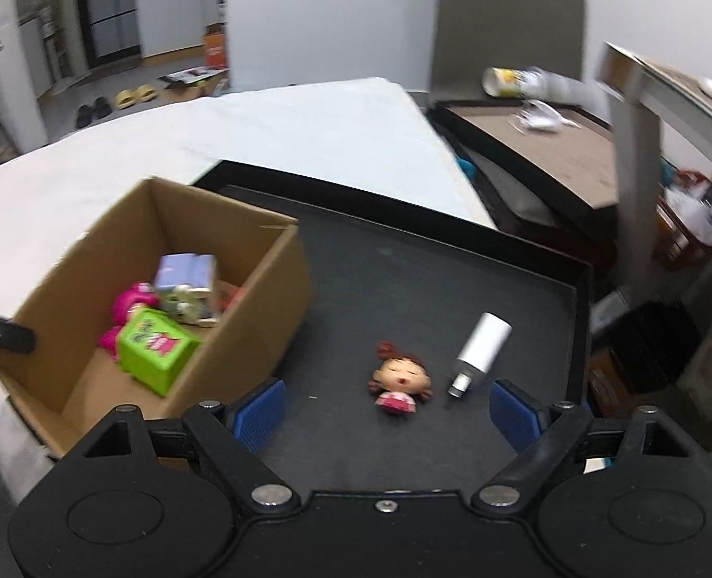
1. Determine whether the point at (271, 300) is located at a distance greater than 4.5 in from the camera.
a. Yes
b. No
a. Yes
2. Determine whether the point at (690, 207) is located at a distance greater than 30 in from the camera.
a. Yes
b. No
b. No
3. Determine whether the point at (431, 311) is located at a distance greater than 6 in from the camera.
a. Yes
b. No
a. Yes
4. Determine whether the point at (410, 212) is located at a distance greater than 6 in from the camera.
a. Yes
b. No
a. Yes
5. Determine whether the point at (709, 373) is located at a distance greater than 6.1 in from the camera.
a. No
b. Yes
b. Yes
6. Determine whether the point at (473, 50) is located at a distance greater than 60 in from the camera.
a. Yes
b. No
b. No
